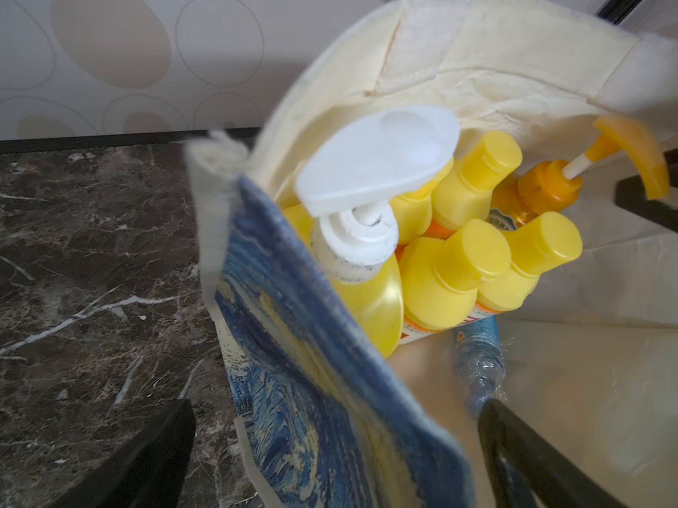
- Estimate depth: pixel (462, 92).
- 16.5 centimetres
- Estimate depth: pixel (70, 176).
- 33.2 centimetres
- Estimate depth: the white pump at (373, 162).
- 7.3 centimetres
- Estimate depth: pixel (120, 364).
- 27.5 centimetres
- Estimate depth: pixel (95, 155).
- 35.1 centimetres
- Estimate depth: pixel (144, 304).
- 30.1 centimetres
